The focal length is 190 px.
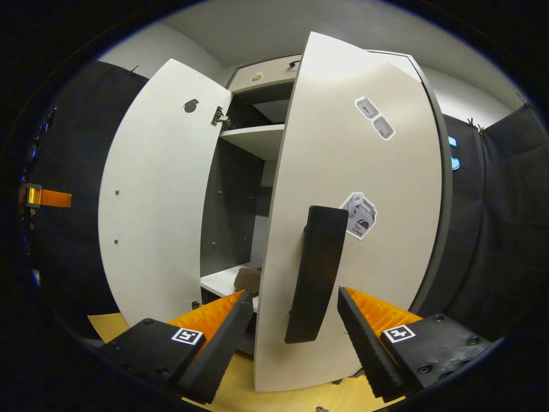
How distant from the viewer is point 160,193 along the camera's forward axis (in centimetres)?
33.1

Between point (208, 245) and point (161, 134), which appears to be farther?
point (208, 245)

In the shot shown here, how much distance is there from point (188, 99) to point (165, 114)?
8.0 centimetres

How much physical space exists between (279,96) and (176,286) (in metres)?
0.659

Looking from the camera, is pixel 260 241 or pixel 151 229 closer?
pixel 151 229

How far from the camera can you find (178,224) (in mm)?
379

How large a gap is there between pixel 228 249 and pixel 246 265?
11.6 cm

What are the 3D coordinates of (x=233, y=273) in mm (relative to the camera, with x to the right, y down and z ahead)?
(-136, 242, 540)

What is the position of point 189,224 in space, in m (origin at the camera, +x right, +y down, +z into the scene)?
(-0.209, 0.048, 0.408)

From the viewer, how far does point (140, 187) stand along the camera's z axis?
0.286m

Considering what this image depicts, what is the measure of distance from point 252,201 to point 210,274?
0.321m

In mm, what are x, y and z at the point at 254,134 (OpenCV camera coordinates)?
(-56, -210, 437)

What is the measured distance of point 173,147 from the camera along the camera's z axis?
0.338 meters

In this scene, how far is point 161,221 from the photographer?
0.338 meters

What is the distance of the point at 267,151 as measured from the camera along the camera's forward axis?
0.573 m

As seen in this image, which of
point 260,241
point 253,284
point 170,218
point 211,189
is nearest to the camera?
point 170,218

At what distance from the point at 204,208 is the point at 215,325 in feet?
1.332

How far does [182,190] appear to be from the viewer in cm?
38.1

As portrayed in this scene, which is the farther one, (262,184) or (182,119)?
(262,184)

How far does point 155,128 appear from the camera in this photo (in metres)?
0.283

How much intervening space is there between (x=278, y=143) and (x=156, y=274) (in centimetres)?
49.1

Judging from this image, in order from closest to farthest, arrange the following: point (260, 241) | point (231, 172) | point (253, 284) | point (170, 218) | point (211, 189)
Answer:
point (170, 218), point (253, 284), point (211, 189), point (231, 172), point (260, 241)

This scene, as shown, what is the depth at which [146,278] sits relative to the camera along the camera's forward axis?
0.292m
